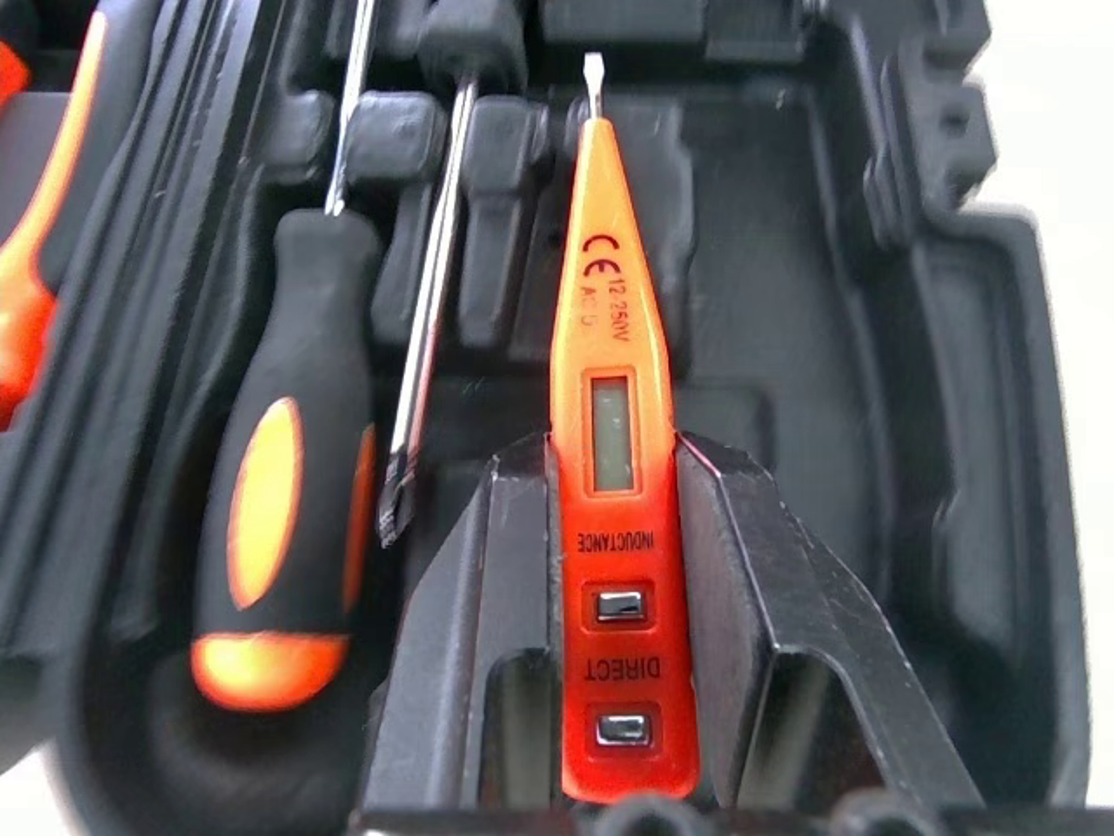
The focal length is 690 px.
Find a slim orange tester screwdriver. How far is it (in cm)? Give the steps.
Location: (610, 434)
Edge pixels: (552, 430), (670, 425)
Size in the image = √((670 − 552)² + (430 − 425)²) = 118 px
Actual size ≈ 1.6 cm
Depth = focal length × actual size / size in the image = 690 × 1.6 / 118 = 9.4 cm
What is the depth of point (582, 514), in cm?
9.0
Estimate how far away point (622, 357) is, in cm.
9.8
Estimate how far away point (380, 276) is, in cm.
12.4
